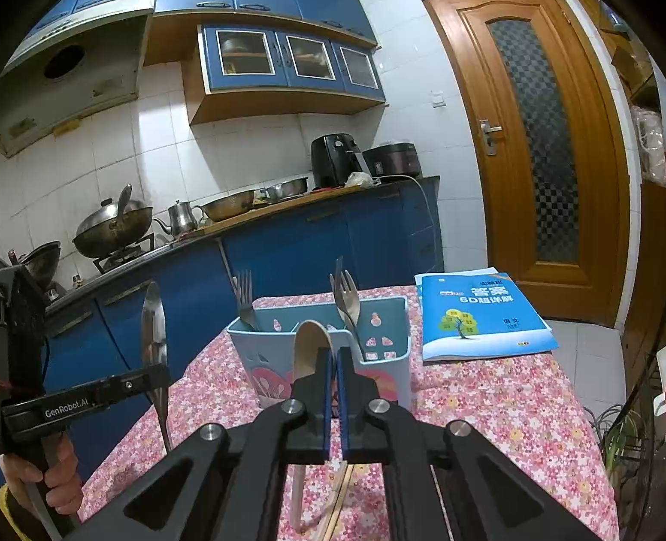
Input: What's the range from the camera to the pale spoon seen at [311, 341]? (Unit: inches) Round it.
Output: Somewhere near 5 inches.
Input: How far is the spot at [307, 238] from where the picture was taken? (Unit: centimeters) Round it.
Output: 86 centimeters from the camera.
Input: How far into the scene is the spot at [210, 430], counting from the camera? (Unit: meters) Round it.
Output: Close to 0.06 meters.
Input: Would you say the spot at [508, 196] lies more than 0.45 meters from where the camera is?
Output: Yep
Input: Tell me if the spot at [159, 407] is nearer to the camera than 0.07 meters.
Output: Nope
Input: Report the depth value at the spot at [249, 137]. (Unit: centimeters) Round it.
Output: Estimated at 118 centimeters.
